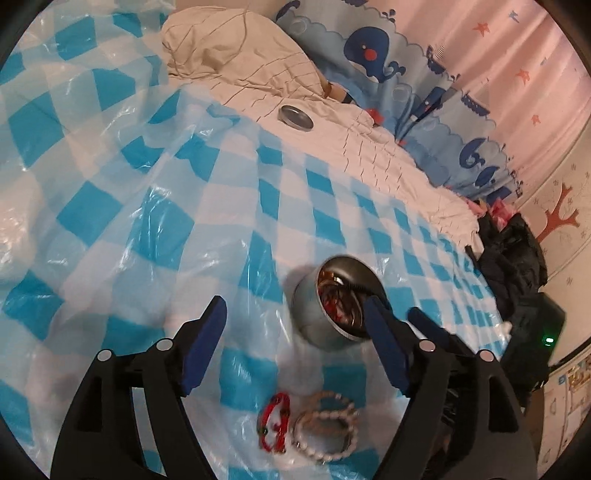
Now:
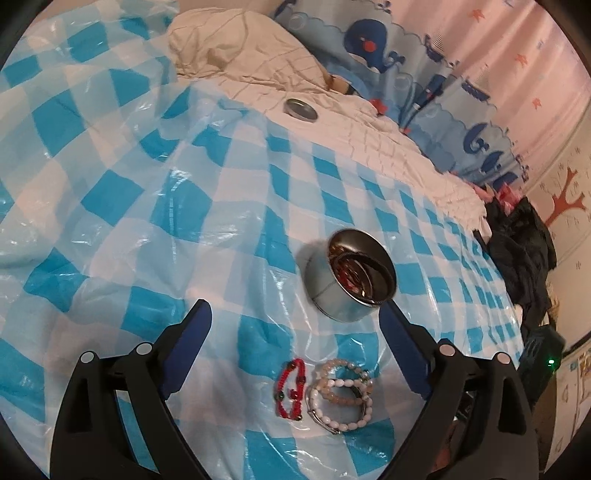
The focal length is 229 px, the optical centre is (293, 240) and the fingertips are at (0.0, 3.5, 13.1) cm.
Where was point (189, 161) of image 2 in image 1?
[171, 177]
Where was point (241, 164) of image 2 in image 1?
[227, 179]
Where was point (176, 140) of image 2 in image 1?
[161, 148]
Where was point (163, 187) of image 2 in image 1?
[142, 206]
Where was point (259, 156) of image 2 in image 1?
[248, 170]
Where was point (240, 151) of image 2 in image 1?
[228, 164]
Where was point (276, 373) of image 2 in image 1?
[259, 407]
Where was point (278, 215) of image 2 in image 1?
[265, 238]
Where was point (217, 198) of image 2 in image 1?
[200, 219]
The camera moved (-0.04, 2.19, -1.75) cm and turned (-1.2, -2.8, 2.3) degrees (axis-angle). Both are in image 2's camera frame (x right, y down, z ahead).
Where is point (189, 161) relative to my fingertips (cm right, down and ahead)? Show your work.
Same point in image 1: (171, 177)
Lens distortion: too large to triangulate
Depth by eye ≈ 20.2 cm
Right of the camera ≈ -10.5 cm
Down from the camera ≈ -7.9 cm
Offset = (right, down, depth) - fingertips = (-10.5, -7.9, 20.2) - (0.0, 3.5, 13.1) = (-10.5, -11.4, 7.1) cm
If I closed now, would that point be between the fingertips? no
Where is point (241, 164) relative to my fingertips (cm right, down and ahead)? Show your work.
Same point in image 1: (227, 179)
Lens distortion: too large to triangulate
Depth by eye ≈ 25.6 cm
Right of the camera ≈ -6.3 cm
Down from the camera ≈ -9.1 cm
Offset = (right, down, depth) - fingertips = (-6.3, -9.1, 25.6) - (0.0, 3.5, 13.1) = (-6.3, -12.6, 12.5) cm
If I closed now, would that point be between the fingertips? no
